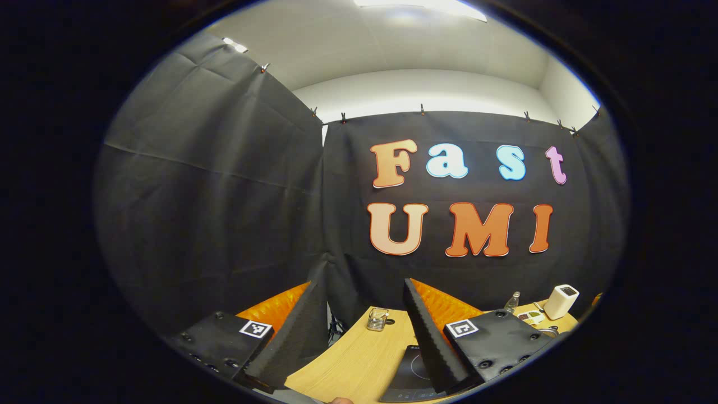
Input: Point (x=501, y=159) is how far from the camera?
Output: 0.710m
Input: Report the depth value at point (x=466, y=233).
Output: 0.743m
Input: For this photo, is point (x=299, y=164) or point (x=426, y=289) closer to the camera?
Output: Point (x=426, y=289)
Input: how far between point (x=350, y=178) and point (x=426, y=289)
Output: 1.021m
